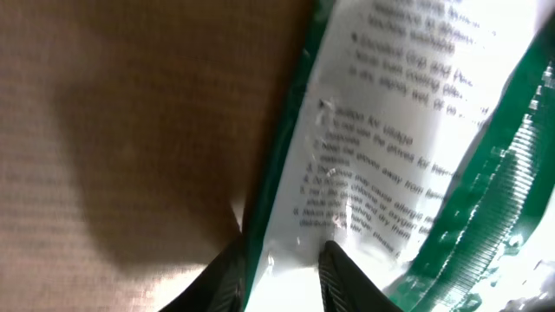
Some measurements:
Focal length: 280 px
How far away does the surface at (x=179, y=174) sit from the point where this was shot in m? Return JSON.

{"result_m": 0.083}

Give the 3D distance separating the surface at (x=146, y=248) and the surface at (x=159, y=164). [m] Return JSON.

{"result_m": 0.028}

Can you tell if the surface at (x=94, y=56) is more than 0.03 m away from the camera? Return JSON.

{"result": true}

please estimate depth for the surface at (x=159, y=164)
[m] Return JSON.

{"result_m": 0.081}

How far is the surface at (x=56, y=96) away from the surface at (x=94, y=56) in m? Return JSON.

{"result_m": 0.014}

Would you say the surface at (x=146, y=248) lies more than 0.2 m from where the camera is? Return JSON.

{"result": false}

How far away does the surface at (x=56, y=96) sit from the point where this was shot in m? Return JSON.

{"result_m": 0.069}

